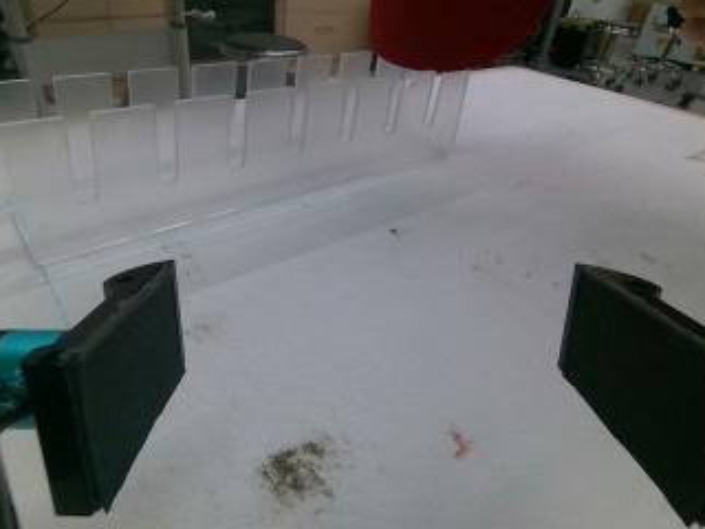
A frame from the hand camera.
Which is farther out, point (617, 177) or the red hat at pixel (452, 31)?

Point (617, 177).

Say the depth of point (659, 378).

7.7 cm.

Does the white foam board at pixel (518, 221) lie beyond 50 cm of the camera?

No.

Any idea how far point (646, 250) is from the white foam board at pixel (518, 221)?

7.3 cm.

